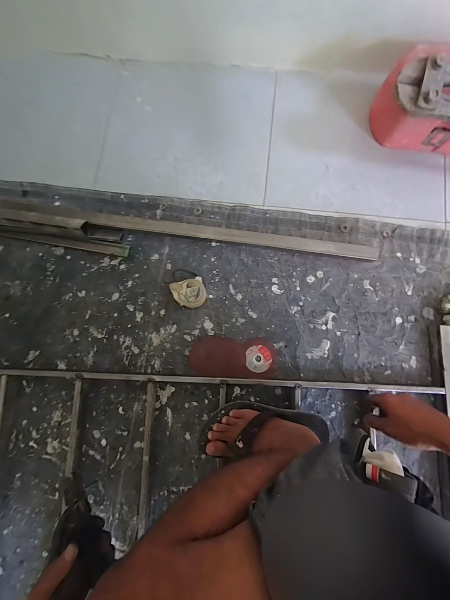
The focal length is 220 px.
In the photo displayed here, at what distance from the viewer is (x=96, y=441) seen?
0.559m

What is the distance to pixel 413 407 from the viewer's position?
13.87 inches

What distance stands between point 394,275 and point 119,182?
32.29 inches

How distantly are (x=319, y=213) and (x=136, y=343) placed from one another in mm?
620

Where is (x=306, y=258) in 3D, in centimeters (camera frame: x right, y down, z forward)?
(22.4, -11.3, 60.9)

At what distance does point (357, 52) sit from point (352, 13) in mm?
82

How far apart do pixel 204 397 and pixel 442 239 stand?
0.761m

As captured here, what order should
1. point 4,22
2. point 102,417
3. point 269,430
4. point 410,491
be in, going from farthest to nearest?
point 4,22 → point 102,417 → point 269,430 → point 410,491

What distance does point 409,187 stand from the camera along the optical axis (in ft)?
2.071

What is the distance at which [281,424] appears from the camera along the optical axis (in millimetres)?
484

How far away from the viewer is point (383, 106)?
0.611 metres

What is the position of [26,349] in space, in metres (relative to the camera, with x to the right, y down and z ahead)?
(-0.523, 0.129, 0.585)

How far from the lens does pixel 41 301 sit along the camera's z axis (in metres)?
0.618

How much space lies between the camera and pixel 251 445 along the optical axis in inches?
18.13

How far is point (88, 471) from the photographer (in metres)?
0.547

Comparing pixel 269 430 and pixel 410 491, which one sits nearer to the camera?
pixel 410 491

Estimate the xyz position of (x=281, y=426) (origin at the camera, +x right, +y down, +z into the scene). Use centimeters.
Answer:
(12.3, 27.4, 47.9)

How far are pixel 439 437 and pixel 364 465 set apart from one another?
0.123 m

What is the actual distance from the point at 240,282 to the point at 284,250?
15.2cm

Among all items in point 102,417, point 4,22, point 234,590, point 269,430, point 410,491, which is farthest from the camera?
point 4,22

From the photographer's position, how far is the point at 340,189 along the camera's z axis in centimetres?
63.8

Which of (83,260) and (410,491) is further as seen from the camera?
(83,260)

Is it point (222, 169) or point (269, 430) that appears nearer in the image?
point (269, 430)
